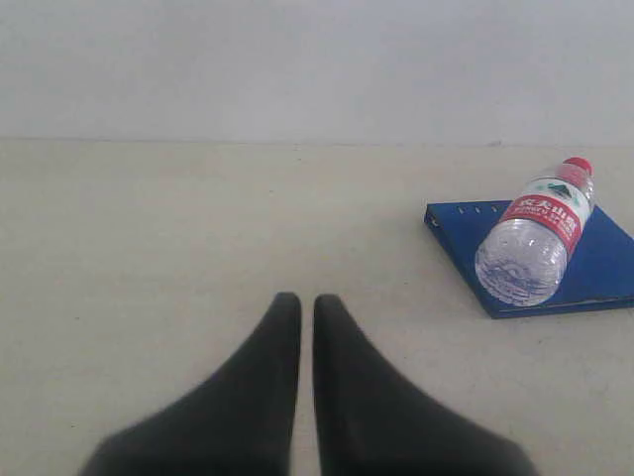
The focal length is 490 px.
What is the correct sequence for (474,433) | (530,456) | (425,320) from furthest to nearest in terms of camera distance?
(425,320) → (530,456) → (474,433)

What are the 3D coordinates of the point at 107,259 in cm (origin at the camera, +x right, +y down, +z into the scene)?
(-19.0, 4.0, 44.9)

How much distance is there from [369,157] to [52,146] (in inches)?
16.63

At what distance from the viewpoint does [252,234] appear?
0.496m

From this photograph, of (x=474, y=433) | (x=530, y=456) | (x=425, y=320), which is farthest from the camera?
(x=425, y=320)

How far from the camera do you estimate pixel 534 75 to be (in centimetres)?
65.9

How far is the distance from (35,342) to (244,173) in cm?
31.6

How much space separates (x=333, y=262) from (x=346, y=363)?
14.91 inches

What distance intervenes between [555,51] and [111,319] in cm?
61.2

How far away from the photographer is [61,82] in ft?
2.025

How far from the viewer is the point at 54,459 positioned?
0.932 ft

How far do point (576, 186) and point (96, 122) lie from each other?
57.2cm

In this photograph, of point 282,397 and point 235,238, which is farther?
point 235,238

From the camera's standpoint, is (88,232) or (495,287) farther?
(88,232)

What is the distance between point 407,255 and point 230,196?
215 mm

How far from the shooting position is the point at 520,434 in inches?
12.30

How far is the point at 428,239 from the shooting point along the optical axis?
1.654 ft

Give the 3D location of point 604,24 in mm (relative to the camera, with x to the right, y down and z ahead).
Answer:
(367, -243, 623)

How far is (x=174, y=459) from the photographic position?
0.050m

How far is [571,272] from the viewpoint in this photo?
43.6 centimetres

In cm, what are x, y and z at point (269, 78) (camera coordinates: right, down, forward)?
(-5.9, -17.8, 63.4)

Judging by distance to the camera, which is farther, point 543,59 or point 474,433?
point 543,59

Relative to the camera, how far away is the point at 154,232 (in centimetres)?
49.1
